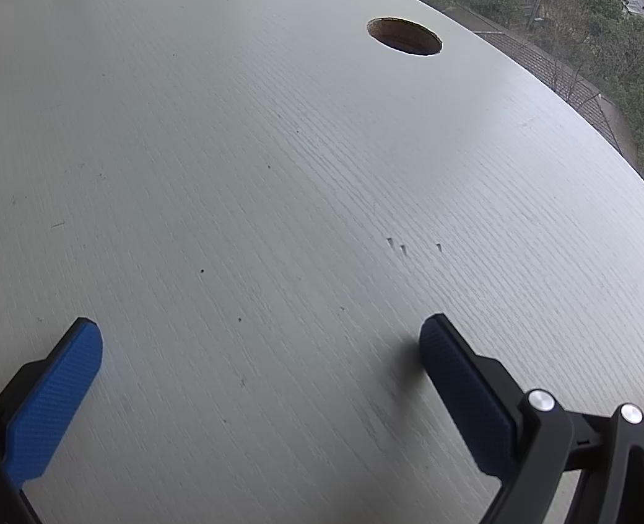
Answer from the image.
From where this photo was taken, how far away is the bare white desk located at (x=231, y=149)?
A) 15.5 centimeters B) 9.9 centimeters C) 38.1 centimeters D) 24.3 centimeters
A)

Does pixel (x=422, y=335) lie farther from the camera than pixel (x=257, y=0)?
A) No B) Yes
A)

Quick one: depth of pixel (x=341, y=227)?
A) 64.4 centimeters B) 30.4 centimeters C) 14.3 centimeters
C)

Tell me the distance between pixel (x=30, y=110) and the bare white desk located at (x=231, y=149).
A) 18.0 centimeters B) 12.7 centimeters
B)

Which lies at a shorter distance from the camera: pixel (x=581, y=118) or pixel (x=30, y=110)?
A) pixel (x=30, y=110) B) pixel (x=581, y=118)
A)

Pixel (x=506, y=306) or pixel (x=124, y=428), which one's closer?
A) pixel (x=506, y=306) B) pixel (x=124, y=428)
B)

